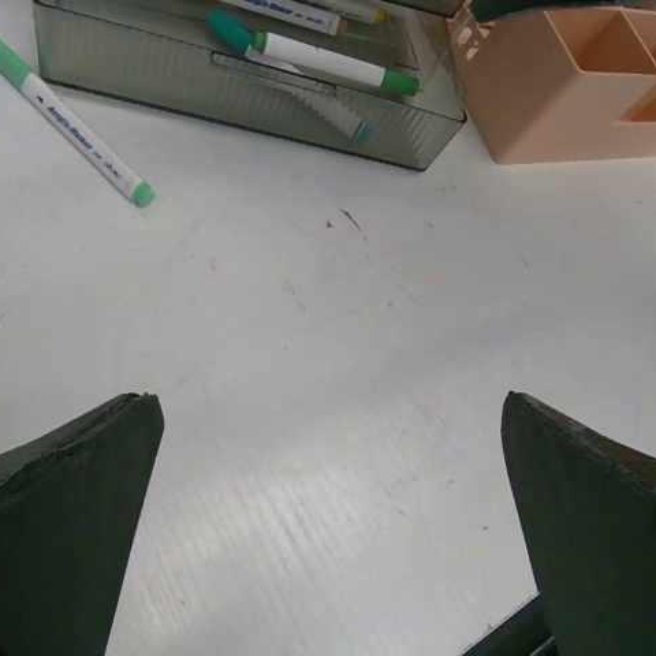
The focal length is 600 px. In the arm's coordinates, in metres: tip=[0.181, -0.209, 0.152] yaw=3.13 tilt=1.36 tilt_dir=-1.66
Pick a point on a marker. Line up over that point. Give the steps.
Marker: at (4, 60)
Spot straight below the gripper: (217, 506)
Error right in the picture ≈ -0.138 m
Error up in the picture ≈ 0.220 m
Picture right, in the arm's axes = (cos(yaw), sin(yaw)) = (cos(3.13), sin(3.13)) = (-1.000, 0.012)
Picture up, in the arm's axes = (-sin(yaw), cos(yaw)) = (-0.012, -1.000)
Move = error right · picture right + error up · picture up = -0.138 · (-1.000, 0.012) + 0.220 · (-0.012, -1.000) = (0.135, -0.222) m
Target = tip + move = (0.181, -0.209) + (0.135, -0.222) = (0.316, -0.431) m
Distance to move = √(0.135² + (-0.222)²) = 0.260 m
Lined up before moving (within 0.02 m)? 0.260 ≥ 0.02, so no
